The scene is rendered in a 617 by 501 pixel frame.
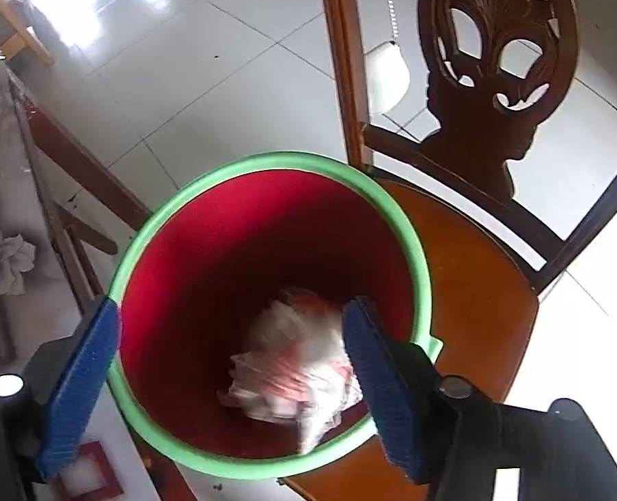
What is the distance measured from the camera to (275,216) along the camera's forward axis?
1.260 feet

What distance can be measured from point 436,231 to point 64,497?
516 millimetres

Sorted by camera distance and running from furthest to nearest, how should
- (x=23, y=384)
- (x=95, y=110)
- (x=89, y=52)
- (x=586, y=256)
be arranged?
(x=89, y=52) > (x=95, y=110) > (x=586, y=256) > (x=23, y=384)

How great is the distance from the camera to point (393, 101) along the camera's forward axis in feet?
1.892

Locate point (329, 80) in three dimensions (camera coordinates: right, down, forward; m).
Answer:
(0.080, -0.534, 1.257)

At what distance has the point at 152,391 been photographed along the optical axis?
293 mm

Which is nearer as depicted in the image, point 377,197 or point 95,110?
point 377,197

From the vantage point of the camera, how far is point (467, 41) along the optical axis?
0.366 m

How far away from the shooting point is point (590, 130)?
3.337ft

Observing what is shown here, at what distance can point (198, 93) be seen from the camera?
1345mm

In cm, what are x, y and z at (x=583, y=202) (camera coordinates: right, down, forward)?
(74.9, -9.9, 95.1)

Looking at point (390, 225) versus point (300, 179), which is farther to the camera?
point (300, 179)

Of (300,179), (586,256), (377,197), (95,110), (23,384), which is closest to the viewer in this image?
(23,384)

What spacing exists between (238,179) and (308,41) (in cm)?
121.2

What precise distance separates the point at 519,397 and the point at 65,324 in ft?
2.940

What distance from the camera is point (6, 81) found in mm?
412

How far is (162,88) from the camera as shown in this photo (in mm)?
1399

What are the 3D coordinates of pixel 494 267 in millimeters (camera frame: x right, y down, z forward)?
(250, 29, 525)

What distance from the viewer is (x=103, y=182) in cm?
85.2

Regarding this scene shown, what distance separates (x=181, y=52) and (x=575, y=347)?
164.1 centimetres

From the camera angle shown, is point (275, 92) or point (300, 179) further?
point (275, 92)

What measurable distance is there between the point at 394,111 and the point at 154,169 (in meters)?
0.763

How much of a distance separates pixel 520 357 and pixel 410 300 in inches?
11.66
